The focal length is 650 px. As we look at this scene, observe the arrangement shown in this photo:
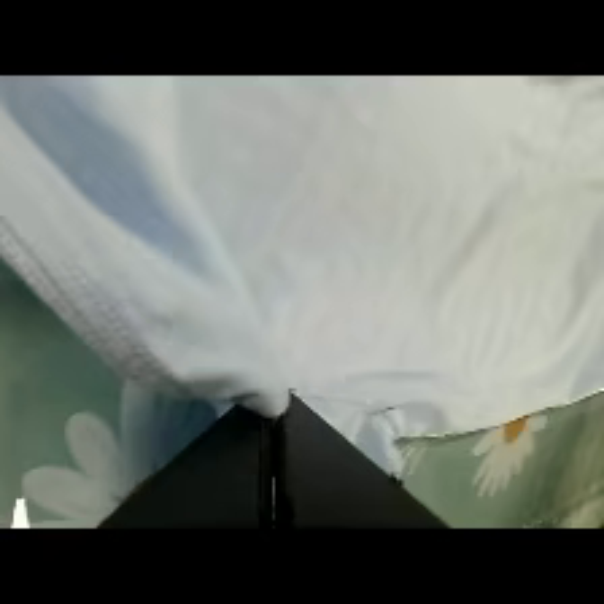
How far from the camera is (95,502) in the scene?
0.219 meters

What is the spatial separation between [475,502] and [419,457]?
112 millimetres

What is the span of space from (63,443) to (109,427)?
16 mm

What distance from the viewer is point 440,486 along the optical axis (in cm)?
41.5

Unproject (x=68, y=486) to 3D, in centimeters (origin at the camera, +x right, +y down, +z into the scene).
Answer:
(-6.9, 5.7, 21.0)

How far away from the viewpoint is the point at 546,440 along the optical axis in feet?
1.712

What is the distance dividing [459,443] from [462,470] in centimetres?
2.8

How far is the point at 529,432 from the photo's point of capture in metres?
0.493

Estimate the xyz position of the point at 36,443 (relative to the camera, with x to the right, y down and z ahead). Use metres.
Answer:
(-0.075, 0.040, 0.197)

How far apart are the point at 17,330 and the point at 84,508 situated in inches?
2.76

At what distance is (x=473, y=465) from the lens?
44.0cm

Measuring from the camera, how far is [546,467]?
1.771ft

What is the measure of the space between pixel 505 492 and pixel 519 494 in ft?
0.095

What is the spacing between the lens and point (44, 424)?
0.197 meters

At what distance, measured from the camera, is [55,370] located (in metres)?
0.194

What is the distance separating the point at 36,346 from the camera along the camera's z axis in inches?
7.38

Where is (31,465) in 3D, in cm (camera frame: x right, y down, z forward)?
(-7.7, 4.7, 19.8)
